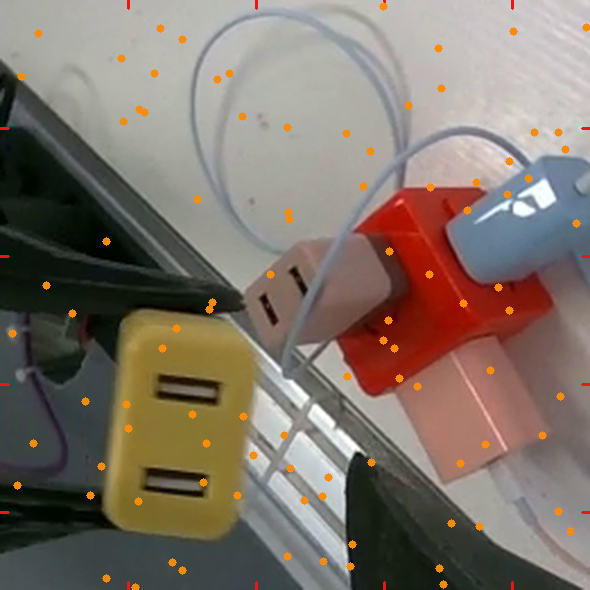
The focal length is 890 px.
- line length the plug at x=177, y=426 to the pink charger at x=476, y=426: 7.2 inches
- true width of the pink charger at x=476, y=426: 1.7 inches
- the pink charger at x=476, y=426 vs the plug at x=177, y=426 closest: the plug
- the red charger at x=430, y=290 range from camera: 12.5 inches
